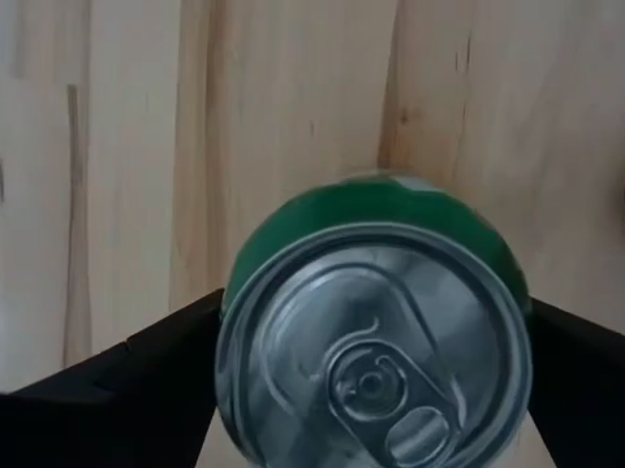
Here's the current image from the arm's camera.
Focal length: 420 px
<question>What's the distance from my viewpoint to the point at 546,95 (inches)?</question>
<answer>6.5 inches</answer>
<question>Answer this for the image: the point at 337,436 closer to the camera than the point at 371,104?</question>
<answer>yes</answer>
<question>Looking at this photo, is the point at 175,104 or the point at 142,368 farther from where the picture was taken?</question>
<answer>the point at 175,104</answer>
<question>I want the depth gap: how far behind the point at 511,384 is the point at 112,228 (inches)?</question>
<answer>5.2 inches</answer>
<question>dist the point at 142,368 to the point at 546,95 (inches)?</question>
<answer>6.9 inches</answer>
